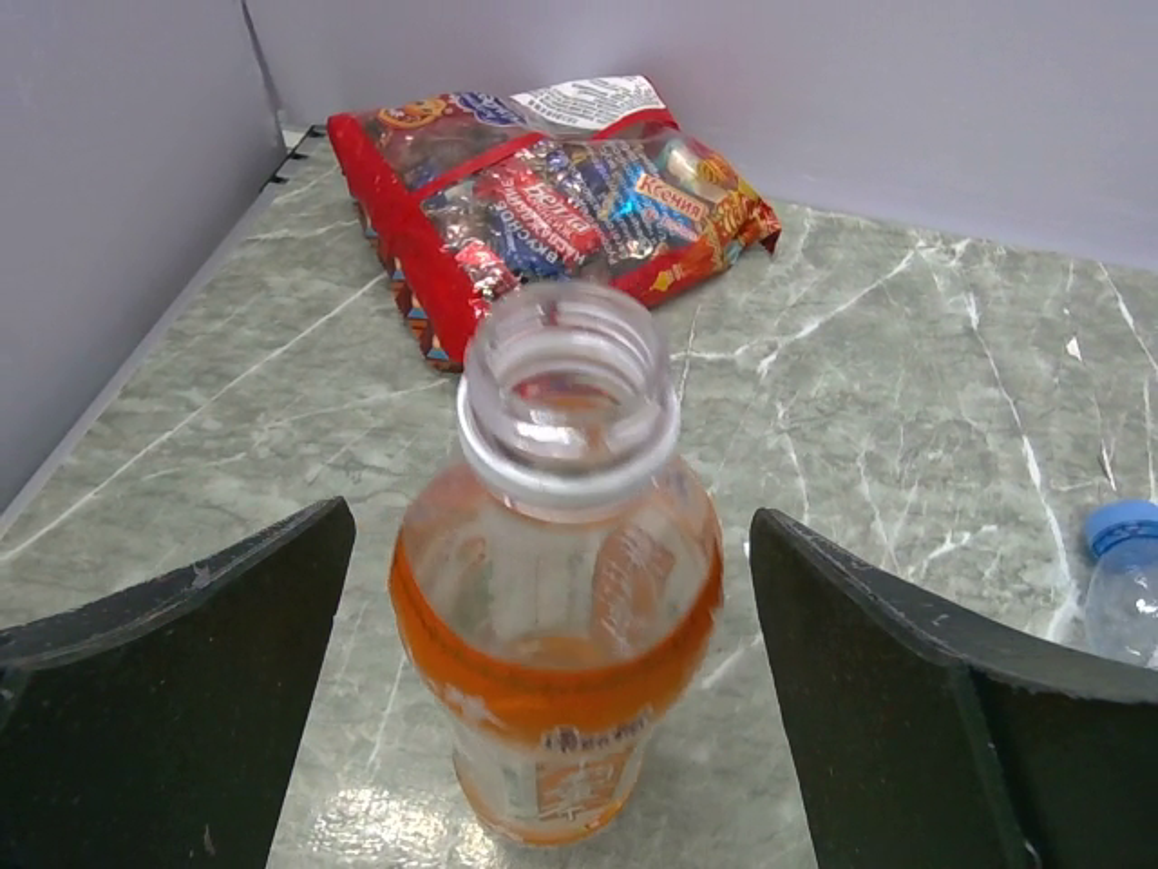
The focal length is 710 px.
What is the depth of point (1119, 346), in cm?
41.6
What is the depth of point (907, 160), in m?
0.458
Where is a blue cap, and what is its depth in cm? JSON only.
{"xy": [1124, 520], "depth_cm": 30.6}
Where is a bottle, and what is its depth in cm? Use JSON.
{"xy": [556, 592], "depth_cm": 11.6}
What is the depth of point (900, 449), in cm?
36.1
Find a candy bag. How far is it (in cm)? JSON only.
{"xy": [489, 194], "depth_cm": 37.2}
